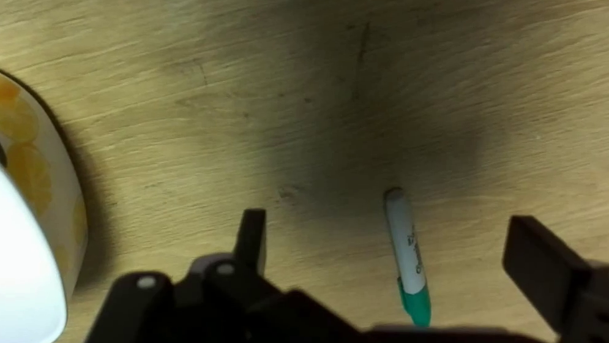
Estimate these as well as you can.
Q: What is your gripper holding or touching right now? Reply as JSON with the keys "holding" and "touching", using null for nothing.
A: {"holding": null, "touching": null}
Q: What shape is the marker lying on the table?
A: It is long, thin and roughly cylindrical.
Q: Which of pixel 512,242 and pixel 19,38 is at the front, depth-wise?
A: Pixel 512,242
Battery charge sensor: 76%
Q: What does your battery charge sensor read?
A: 76%
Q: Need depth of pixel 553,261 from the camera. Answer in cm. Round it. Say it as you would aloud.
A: Thirteen centimetres
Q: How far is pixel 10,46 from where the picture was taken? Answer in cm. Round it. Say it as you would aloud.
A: Twenty-two centimetres
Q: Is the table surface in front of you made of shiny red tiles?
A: No, the surface is light brown with a wood grain.
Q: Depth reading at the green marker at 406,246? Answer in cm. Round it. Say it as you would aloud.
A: Thirty centimetres
